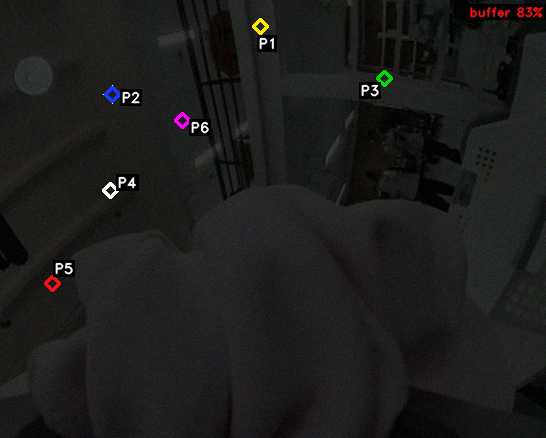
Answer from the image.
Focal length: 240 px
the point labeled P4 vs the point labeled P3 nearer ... The point labeled P3.
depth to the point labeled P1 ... 2.41 m.
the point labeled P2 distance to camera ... 3.91 m.
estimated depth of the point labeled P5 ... 3.75 m.
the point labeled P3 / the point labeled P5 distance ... 6.46 m.
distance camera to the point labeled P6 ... 5.91 m.
